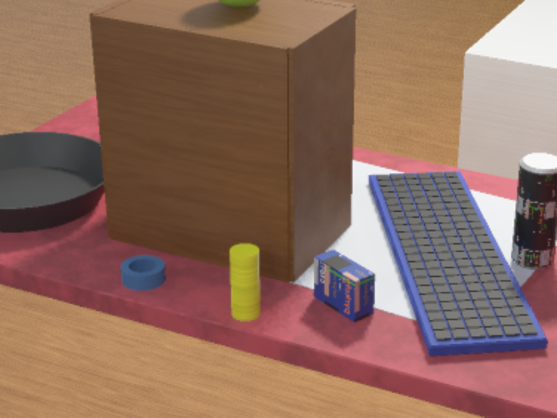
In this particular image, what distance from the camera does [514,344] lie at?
1.268 metres

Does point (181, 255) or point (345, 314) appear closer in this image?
point (345, 314)

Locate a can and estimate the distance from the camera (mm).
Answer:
(537, 211), 1393 mm

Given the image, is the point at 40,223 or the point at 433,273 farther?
the point at 40,223

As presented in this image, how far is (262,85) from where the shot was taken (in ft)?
4.317

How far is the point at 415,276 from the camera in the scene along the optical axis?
1.387 metres

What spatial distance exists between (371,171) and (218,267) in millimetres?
337

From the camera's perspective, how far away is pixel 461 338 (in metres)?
1.270

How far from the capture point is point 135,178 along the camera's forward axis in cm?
145.4

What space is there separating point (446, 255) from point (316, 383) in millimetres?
1013

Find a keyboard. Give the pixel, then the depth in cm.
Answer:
[454,266], 140.8 cm

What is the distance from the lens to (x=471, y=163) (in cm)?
262.9

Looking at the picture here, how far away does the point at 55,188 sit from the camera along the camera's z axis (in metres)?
1.636

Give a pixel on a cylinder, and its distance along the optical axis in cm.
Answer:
[245,282], 131.7 cm

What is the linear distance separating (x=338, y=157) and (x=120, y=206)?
0.271m

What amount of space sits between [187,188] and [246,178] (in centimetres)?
8.5

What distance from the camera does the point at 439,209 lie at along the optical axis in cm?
154.4

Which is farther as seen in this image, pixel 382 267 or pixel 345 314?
pixel 382 267

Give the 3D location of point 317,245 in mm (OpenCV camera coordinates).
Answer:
(47, 44, 1453)

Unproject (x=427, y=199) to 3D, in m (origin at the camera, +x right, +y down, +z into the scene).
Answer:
(0.196, -0.013, 1.575)
